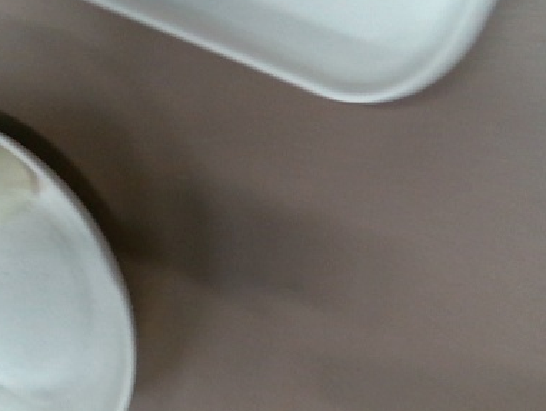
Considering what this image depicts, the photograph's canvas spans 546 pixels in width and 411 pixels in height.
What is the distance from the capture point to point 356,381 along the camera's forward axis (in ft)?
0.793

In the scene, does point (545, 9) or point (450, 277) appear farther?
point (450, 277)

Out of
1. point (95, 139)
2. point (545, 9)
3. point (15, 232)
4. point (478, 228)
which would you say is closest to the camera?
point (545, 9)

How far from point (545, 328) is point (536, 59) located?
97 mm

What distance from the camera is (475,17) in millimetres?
185

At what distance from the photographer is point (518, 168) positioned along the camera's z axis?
200 millimetres

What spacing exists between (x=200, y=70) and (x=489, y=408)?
0.179m

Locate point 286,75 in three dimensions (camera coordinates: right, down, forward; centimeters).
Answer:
(0.4, -4.6, 20.2)

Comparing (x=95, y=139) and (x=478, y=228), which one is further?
(x=95, y=139)

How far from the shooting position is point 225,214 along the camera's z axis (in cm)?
23.5

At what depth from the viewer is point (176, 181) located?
236 millimetres

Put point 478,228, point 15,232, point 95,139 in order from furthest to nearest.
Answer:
1. point 15,232
2. point 95,139
3. point 478,228

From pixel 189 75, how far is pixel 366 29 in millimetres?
69

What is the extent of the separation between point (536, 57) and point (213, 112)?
0.370ft

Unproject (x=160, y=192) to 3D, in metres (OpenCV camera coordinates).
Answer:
(-0.049, -0.006, 0.239)

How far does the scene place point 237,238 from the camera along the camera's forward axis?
0.776 ft

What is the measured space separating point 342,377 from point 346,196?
8.2 centimetres

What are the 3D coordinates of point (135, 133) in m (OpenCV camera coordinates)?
(-0.059, -0.031, 0.234)

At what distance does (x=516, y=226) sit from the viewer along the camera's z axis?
0.206 meters

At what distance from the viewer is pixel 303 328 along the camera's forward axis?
241mm

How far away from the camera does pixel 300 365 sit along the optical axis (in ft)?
0.810

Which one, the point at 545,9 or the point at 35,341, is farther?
the point at 35,341

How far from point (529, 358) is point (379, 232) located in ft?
0.245
